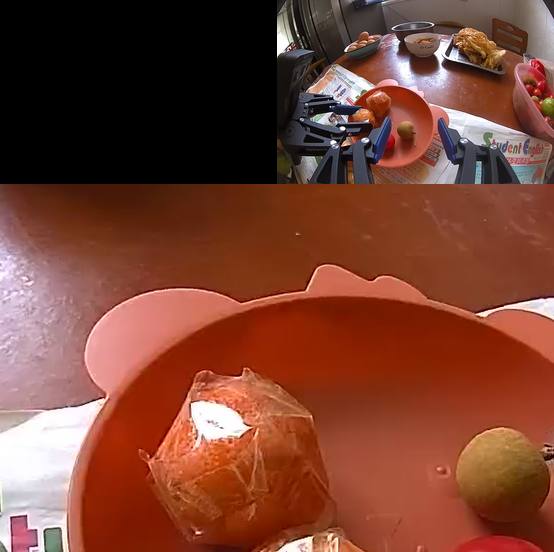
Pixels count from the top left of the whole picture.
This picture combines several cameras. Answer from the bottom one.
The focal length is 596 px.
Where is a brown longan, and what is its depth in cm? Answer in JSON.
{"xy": [504, 475], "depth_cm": 15.1}
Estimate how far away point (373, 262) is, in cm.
22.8
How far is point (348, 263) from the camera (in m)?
0.225
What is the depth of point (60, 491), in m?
0.148
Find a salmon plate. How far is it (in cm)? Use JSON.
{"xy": [401, 374], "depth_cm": 18.0}
